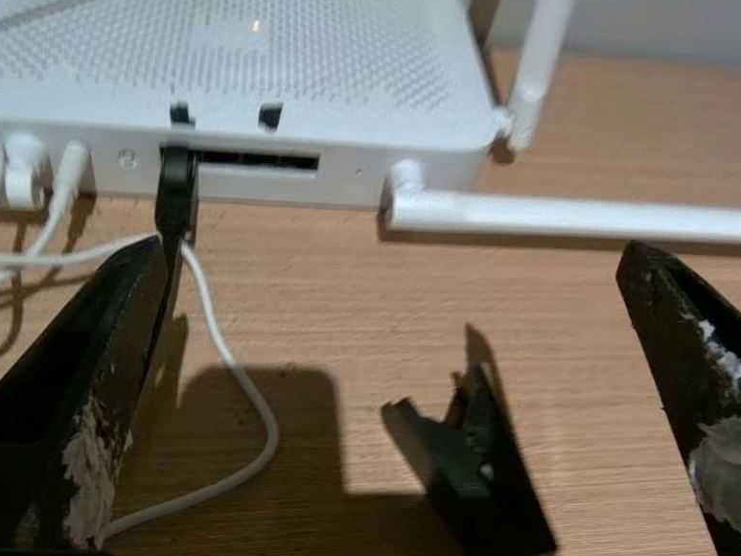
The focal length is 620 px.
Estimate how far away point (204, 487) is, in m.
0.174
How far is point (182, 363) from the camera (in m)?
0.194
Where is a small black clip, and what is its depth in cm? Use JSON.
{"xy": [469, 480], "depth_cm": 16.8}
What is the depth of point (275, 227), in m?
0.234
